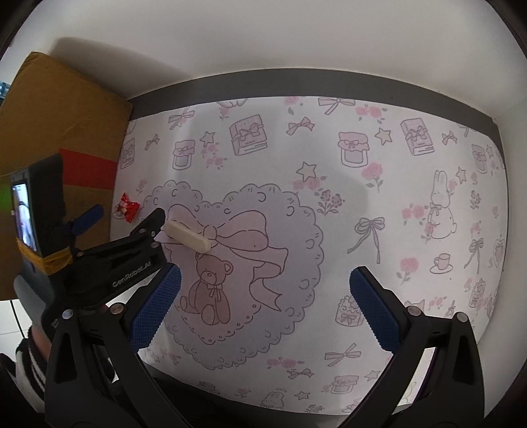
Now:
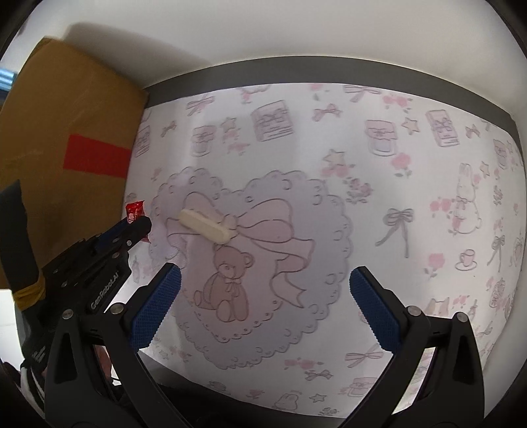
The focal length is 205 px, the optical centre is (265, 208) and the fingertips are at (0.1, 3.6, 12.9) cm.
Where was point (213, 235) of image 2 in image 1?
[195, 245]
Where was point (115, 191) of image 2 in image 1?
[103, 203]
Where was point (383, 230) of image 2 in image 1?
[354, 238]
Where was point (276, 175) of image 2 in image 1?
[252, 188]
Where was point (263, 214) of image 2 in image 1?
[240, 224]
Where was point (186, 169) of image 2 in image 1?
[169, 182]
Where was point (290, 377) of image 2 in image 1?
[274, 376]
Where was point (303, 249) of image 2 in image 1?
[277, 257]
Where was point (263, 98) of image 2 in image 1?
[241, 112]
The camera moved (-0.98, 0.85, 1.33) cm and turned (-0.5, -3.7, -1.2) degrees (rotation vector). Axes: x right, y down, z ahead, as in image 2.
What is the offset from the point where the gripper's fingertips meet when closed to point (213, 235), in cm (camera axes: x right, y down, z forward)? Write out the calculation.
In image 1: (195, 245)
Lens distortion: small
Without the rotation = (195, 245) rotated by (0.5, 3.7, 1.2) degrees = (209, 241)
Shift in y = 241 − 235 = 6 px, too small to triangulate
Depth ≈ 19.5 cm
Right of the camera ≈ -5.2 cm
Down from the camera ≈ 2.7 cm
Offset = (right, down, depth) − fingertips = (-5.2, 2.7, 19.5) − (0.1, 3.6, 12.9) = (-5.3, -0.9, 6.6) cm
Would the fingertips close on that exact spot? no
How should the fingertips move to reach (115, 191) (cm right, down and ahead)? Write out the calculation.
In image 1: (103, 203)
Lens distortion: too large to triangulate
Depth ≈ 22.4 cm
Right of the camera ≈ -20.6 cm
Down from the camera ≈ -2.3 cm
Offset = (right, down, depth) − fingertips = (-20.6, -2.3, 22.4) − (0.1, 3.6, 12.9) = (-20.7, -5.9, 9.5) cm
Would the fingertips close on that exact spot? no
